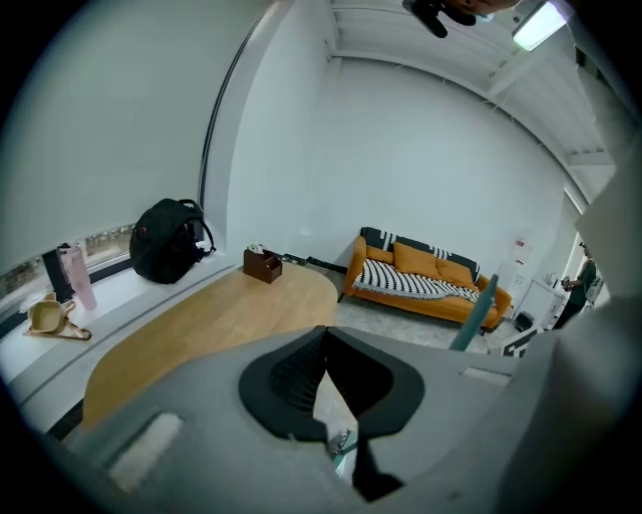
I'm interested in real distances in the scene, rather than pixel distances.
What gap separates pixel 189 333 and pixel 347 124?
2.051 meters

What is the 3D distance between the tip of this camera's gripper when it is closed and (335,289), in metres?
0.616

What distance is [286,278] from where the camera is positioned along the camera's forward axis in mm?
715

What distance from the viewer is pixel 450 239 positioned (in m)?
1.452

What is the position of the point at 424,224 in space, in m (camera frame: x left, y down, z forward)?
(-1.150, -0.339, 1.492)

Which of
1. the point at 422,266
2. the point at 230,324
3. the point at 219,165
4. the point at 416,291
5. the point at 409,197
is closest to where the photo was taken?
the point at 230,324

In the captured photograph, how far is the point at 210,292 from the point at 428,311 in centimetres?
149.4

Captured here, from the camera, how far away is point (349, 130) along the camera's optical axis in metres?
1.369

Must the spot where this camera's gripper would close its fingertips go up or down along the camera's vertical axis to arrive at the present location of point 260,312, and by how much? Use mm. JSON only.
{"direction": "down", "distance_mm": 144}

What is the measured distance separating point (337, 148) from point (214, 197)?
1.339 metres

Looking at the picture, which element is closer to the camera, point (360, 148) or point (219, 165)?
point (219, 165)

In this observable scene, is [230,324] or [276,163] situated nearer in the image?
[230,324]

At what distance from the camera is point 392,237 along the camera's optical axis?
157.3 cm

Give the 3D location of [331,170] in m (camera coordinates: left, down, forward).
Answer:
(-0.108, -0.934, 1.551)

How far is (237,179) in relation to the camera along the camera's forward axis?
79.7 cm

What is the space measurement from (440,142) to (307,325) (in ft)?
6.902

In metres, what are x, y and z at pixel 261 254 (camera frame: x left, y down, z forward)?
(0.264, -0.001, 0.637)

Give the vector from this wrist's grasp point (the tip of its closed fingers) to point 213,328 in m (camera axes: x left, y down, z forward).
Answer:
(0.325, 0.163, 0.253)

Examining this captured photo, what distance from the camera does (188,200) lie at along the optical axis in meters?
0.625

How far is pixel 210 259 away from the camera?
31.96 inches

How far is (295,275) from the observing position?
2.492 ft

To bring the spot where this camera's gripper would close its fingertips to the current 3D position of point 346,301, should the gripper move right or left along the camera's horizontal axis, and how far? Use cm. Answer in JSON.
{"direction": "right", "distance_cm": 22.2}

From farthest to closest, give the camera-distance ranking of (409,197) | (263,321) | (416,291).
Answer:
(409,197) → (416,291) → (263,321)

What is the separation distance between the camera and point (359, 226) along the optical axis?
167.8cm

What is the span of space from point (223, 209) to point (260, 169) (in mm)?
390

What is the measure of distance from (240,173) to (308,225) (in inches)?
42.17

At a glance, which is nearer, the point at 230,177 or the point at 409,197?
the point at 230,177
